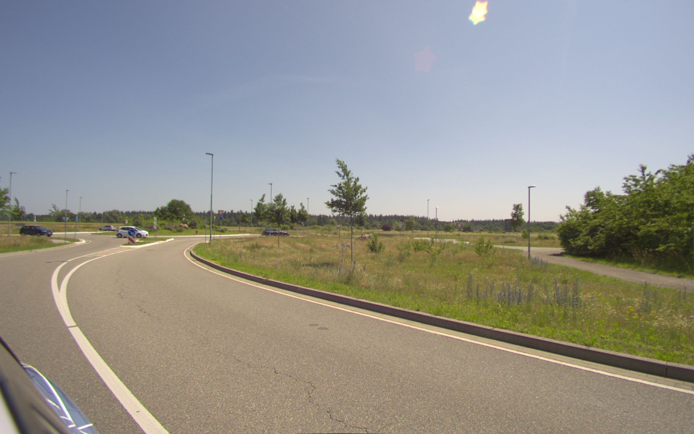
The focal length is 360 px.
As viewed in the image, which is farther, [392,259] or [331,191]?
[392,259]

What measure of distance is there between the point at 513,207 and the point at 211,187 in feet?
151

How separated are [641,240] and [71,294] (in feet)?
108

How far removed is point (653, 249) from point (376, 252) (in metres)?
18.0

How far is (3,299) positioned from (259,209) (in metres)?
34.2

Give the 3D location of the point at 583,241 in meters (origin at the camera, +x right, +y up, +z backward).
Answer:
(19.94, -2.08, -29.77)

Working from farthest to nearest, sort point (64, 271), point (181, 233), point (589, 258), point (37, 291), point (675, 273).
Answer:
point (181, 233) → point (589, 258) → point (675, 273) → point (64, 271) → point (37, 291)

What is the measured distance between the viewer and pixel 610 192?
34040 mm

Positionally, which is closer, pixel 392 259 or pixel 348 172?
pixel 348 172

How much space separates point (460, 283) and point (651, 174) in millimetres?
21479

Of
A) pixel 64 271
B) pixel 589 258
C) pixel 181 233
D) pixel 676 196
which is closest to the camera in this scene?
pixel 64 271

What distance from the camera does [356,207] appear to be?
62.3 feet

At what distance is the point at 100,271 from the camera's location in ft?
44.3

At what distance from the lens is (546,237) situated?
6531 centimetres

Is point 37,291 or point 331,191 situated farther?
point 331,191

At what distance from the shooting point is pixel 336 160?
64.5 feet

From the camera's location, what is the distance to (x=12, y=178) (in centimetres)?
4544

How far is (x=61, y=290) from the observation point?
28.6 ft

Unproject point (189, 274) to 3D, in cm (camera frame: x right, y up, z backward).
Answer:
(-565, -212, -1344)

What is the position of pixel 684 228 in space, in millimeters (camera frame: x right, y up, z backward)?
(18037, -653, -18965)

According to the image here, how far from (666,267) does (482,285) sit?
15.5 metres

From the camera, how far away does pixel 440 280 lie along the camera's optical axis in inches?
553

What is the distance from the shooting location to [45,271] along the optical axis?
42.5ft
